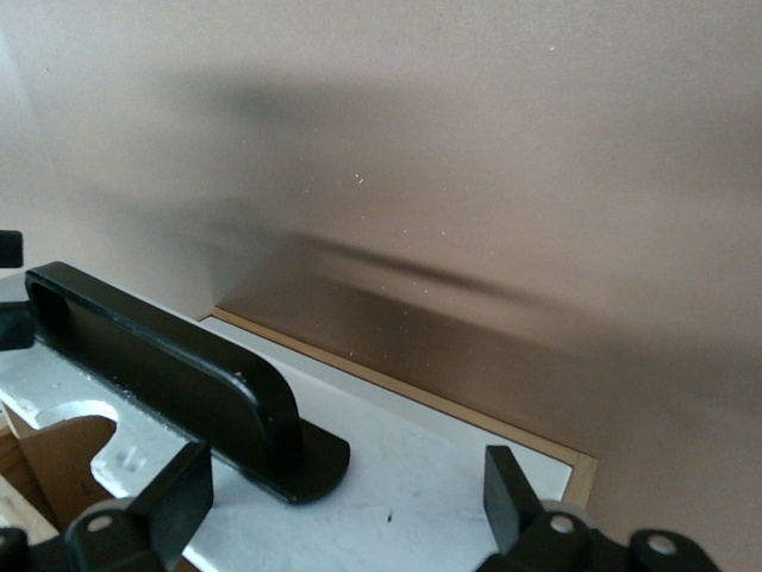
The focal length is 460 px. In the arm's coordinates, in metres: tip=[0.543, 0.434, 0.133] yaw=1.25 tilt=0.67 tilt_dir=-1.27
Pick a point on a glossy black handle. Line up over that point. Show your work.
Glossy black handle: at (166, 371)
Where the gripper would land: (353, 455)
Offset right in the image: about -0.086 m
Offset up in the image: about 0.011 m
Image right, in the arm's axes = (cos(yaw), sin(yaw)) = (cos(1.25), sin(1.25)) = (0.315, 0.949)
Image up, in the arm's axes = (-sin(yaw), cos(yaw)) = (-0.949, 0.315)
Move = offset right * image right + offset up * image up = -0.086 * (0.315, 0.949) + 0.011 * (-0.949, 0.315) = (-0.038, -0.078) m
Target = tip + move = (0.543, 0.434) + (-0.038, -0.078) = (0.505, 0.356) m
Distance to move = sqrt((-0.038)^2 + (-0.078)^2) = 0.087 m
Lined up to begin with (within 0.02 m)? 0.087 >= 0.02, so no
